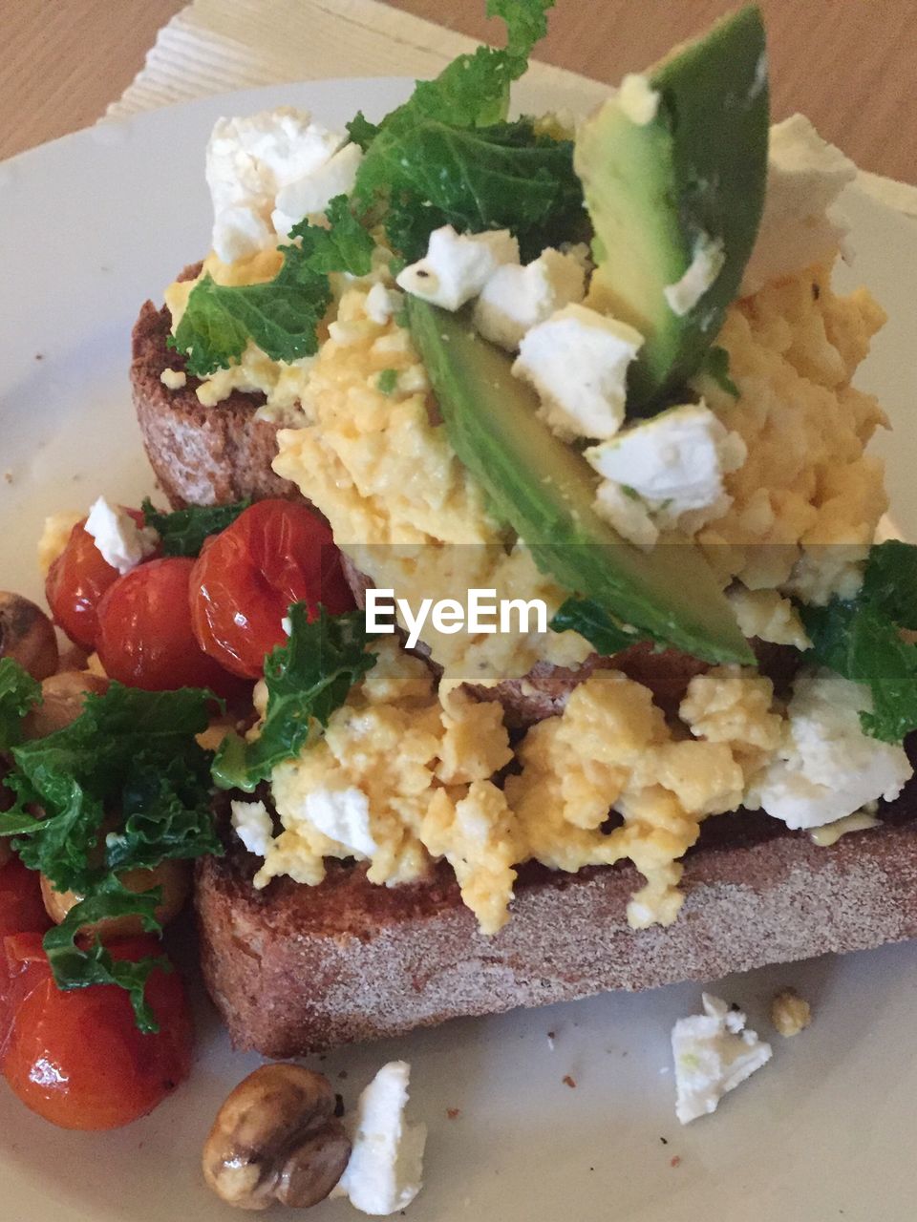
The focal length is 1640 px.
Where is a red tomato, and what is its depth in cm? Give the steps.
Pixel: (263, 581)
Opposite edges: (205, 649), (318, 517)
Size in the image = √((318 − 205)² + (649 − 517)²) = 174 px
True size ≈ 3.2 cm
Depth = focal length × true size ÷ size in the image = 1640 × 3.2 ÷ 174 = 30.2 cm
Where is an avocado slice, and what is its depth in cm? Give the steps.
Pixel: (565, 498)
Opposite edges: (407, 301), (715, 660)
Size in the image = √((715 − 407)² + (660 − 301)²) = 473 px
True size ≈ 6.7 cm
Depth = focal length × true size ÷ size in the image = 1640 × 6.7 ÷ 473 = 23.2 cm
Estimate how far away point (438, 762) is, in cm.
27.6
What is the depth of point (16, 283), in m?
0.39
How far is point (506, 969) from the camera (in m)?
0.31
